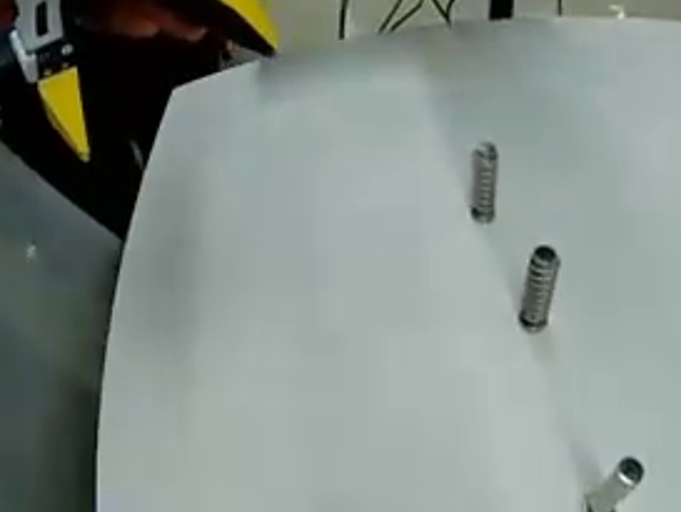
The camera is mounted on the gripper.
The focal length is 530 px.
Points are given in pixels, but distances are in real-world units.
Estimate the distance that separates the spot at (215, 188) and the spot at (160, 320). About 13.1 centimeters, straight-line.
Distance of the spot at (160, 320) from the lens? Approximately 34.7 centimeters.
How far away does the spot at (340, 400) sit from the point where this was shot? Estimated at 27.6 centimeters.
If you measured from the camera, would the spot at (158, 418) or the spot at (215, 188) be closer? The spot at (158, 418) sits closer.
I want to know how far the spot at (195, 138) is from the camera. That's 50.3 centimeters.
